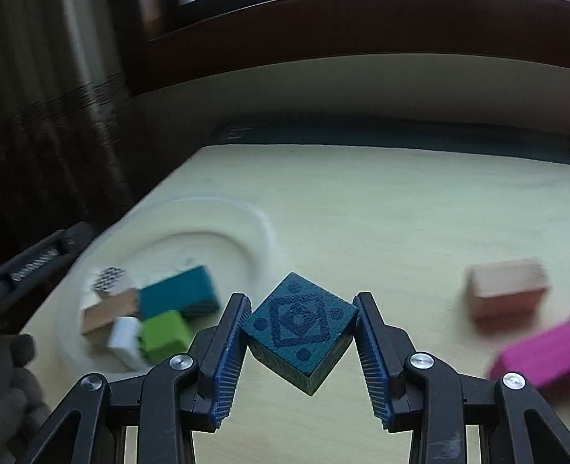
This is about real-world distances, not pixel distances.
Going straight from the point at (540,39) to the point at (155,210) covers 57.0 cm.
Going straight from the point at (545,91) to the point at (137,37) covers 78.5 cm.
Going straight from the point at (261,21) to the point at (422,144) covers 32.8 cm.
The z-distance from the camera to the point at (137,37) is 55.0 cm.
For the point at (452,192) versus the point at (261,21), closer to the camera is the point at (452,192).
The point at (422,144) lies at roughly 38.9 cm from the camera.
